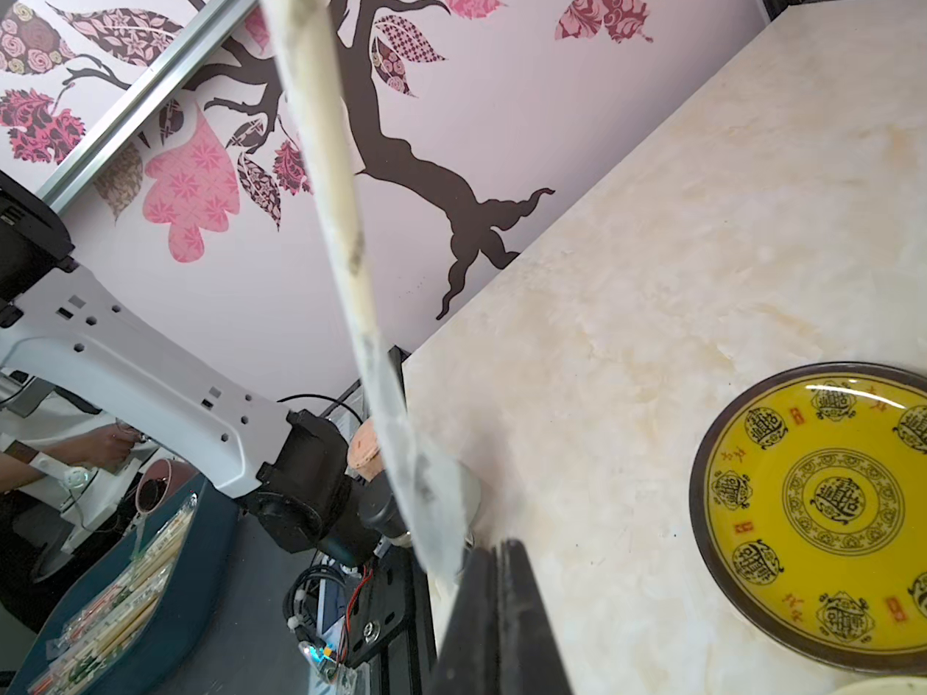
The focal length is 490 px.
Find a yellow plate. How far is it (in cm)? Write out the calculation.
Location: (867, 509)
Endpoints: (821, 661), (916, 375)
Span in the image = √((916 − 821)² + (661 − 375)²) = 301 px
Actual span ≈ 14.5 cm
Depth = focal length × actual span / span in the image = 490 × 14.5 / 301 = 23.6 cm
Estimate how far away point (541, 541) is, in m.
0.37
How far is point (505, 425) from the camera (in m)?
0.48
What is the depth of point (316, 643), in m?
0.43
